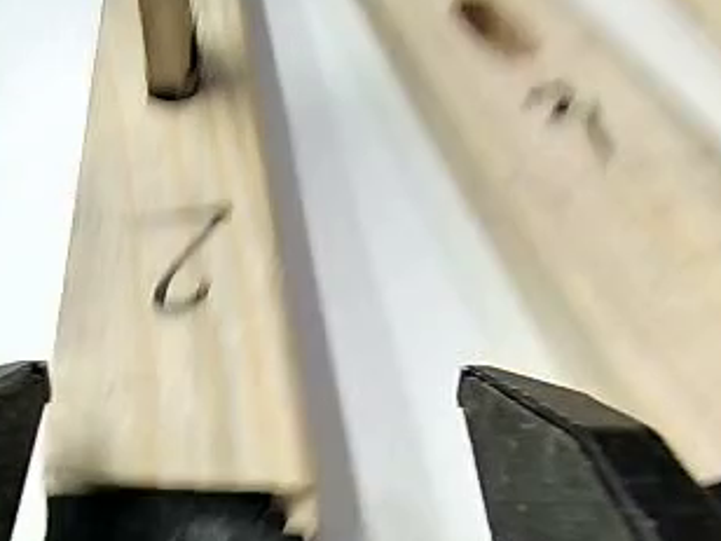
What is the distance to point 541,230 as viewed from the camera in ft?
0.452

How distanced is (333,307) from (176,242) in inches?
1.41

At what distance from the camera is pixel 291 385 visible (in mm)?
109

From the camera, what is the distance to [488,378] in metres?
0.093

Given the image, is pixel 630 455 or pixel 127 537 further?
pixel 127 537

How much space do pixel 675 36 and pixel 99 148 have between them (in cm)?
16.3

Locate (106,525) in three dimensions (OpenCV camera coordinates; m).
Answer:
(-0.036, 0.036, 0.095)

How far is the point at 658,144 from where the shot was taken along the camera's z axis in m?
0.154

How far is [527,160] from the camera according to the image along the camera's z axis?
0.498ft

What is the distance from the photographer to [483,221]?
157 mm

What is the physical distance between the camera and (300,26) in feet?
0.762

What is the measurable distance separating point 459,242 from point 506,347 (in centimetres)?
3.0

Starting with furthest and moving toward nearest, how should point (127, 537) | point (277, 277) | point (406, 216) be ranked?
point (406, 216), point (277, 277), point (127, 537)

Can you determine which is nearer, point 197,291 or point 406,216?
point 197,291

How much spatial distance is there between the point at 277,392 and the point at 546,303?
5.5cm

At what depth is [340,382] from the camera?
13.4cm

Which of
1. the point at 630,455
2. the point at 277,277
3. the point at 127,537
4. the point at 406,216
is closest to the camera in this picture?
the point at 630,455

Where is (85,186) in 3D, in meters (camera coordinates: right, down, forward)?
(-0.057, -0.018, 0.143)

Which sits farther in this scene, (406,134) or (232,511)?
(406,134)

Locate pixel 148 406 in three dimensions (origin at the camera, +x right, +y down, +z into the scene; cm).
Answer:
(-3.3, 2.1, 10.6)

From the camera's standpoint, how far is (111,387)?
108 mm
